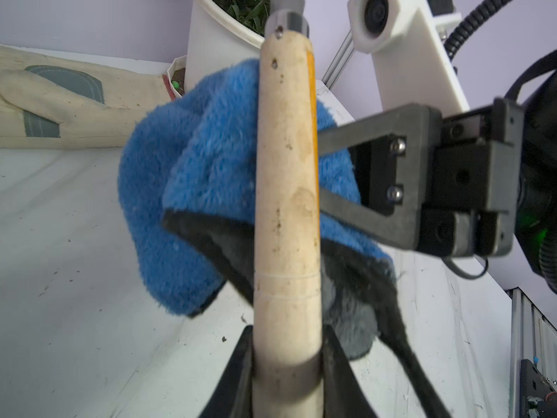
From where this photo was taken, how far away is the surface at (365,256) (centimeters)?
Around 10.1 centimeters.
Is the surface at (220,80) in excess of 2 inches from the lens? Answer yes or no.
yes
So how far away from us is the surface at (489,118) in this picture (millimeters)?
Close to 98 millimeters.
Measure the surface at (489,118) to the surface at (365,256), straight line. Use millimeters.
It comes to 80 millimeters.
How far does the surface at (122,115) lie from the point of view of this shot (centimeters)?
28.4 centimeters, roughly.
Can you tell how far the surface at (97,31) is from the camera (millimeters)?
Roughly 340 millimeters.
